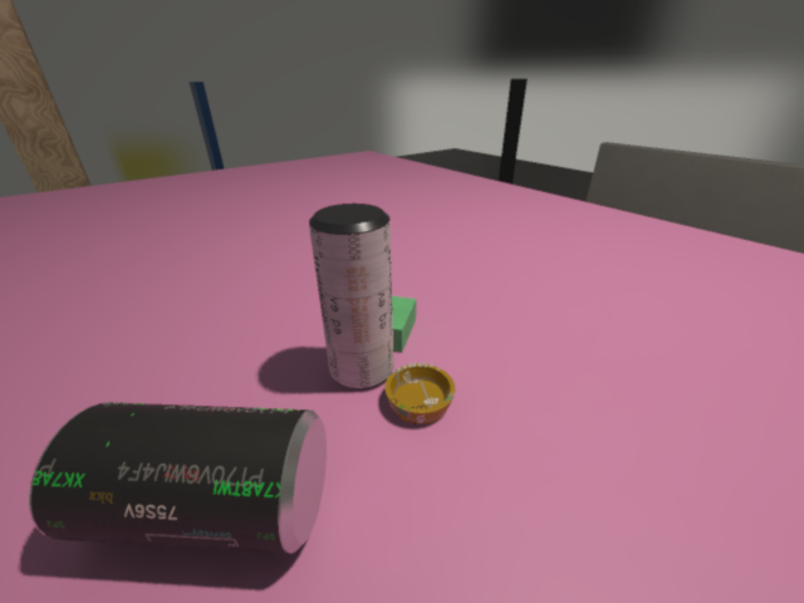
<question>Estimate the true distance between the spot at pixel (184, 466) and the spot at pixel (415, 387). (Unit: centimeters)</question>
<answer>Around 16.3 centimetres.</answer>
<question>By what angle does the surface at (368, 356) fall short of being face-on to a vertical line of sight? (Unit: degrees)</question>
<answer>Around 90°.</answer>
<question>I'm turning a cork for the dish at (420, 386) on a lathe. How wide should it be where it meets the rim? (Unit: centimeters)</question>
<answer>Around 4.4 centimetres.</answer>
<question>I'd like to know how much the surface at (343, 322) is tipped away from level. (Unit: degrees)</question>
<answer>Around 90°.</answer>
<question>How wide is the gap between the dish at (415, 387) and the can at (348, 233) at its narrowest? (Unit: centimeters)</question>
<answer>Around 0.7 centimetres.</answer>
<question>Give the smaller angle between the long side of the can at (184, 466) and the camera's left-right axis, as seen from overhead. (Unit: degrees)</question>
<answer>Around 3°.</answer>
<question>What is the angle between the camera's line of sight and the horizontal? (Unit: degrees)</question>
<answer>Around 31°.</answer>
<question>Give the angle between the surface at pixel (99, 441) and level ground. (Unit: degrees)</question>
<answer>Around 14°.</answer>
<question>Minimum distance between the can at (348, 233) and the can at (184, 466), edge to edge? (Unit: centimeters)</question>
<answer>Around 6.1 centimetres.</answer>
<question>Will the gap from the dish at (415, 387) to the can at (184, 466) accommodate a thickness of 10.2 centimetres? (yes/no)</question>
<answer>No.</answer>
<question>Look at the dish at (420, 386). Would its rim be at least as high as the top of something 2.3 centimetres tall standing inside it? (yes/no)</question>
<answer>No.</answer>
